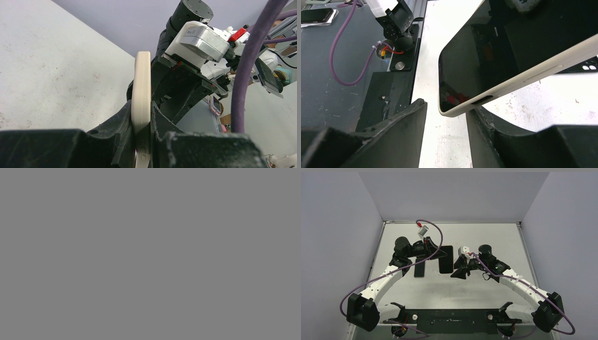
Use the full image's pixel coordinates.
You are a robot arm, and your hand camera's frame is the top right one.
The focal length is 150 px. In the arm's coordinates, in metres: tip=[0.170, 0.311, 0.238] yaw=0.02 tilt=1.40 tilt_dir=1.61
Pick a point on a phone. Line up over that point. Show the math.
Phone: pixel (465, 70)
Where the gripper would land: (445, 102)
Error right in the image ≈ 0.020 m
Error up in the image ≈ 0.009 m
Image right, in the arm's axes = (cos(yaw), sin(yaw)) = (cos(0.02), sin(0.02)) = (1.000, 0.020)
Image up, in the arm's axes = (-sin(yaw), cos(yaw)) = (-0.020, 1.000)
Move = error right × image right + error up × image up = 0.020 × (1.000, 0.020) + 0.009 × (-0.020, 1.000) = (0.020, 0.009) m
Target = tip + move = (0.170, 0.311) + (0.020, 0.009) = (0.190, 0.320) m
Distance to move = √(0.020² + 0.009²) = 0.022 m
Lined up before the move (within 0.02 m)? 0.022 ≥ 0.02, so no
